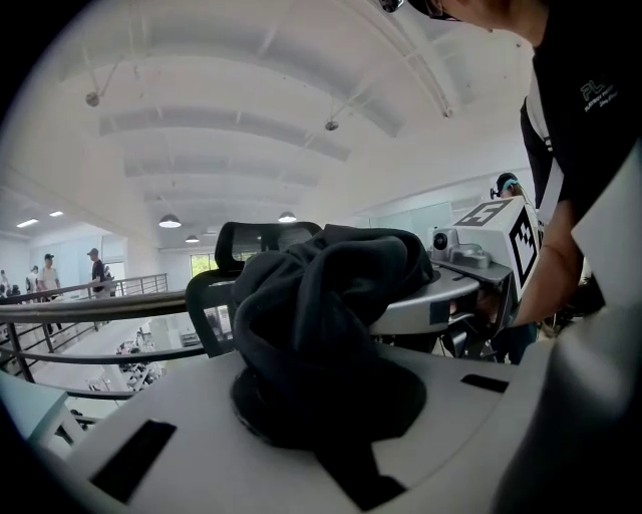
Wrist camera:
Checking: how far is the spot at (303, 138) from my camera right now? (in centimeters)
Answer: 295.6
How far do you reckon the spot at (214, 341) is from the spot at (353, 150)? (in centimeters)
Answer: 457.1
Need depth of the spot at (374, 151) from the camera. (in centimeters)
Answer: 312.2
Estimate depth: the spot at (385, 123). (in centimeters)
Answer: 237.6
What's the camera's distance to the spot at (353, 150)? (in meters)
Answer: 3.506
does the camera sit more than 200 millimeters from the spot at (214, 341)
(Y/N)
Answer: Y.
